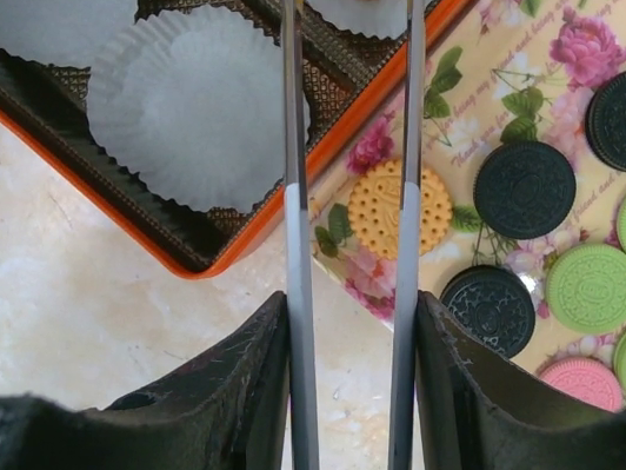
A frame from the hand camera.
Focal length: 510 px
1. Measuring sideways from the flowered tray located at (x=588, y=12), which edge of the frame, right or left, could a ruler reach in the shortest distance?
right
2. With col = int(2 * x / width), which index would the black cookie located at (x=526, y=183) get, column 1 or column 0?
column 1
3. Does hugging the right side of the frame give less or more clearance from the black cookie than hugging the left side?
less
